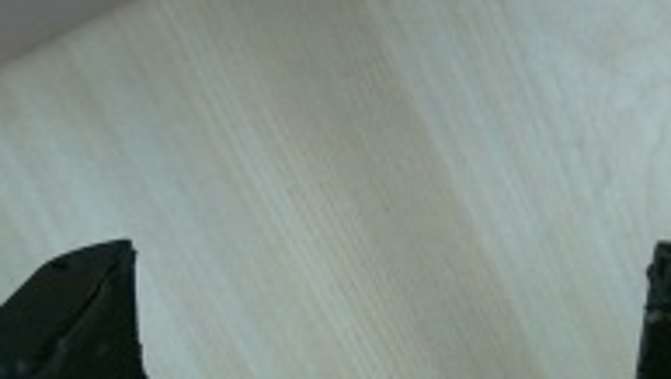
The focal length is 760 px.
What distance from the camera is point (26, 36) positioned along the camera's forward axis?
19.6 centimetres

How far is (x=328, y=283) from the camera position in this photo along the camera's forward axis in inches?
9.03

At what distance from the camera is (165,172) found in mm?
223

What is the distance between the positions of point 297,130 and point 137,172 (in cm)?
4.9

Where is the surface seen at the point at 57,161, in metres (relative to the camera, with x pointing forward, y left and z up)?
(0.220, 0.081, 0.008)

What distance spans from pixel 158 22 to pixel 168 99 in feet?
0.071

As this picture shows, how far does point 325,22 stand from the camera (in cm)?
22.2

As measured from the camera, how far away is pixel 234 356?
0.753 feet

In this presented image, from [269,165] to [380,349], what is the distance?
66mm

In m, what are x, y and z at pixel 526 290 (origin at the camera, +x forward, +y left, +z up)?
(0.234, -0.059, -0.031)

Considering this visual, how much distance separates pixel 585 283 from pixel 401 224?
61 mm

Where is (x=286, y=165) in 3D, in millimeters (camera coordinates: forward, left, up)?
(225, 15, 7)

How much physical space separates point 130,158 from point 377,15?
8.3 cm

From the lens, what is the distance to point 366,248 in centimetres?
22.9

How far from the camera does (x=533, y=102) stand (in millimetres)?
228

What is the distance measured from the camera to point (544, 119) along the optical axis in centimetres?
22.9

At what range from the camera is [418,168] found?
0.228m
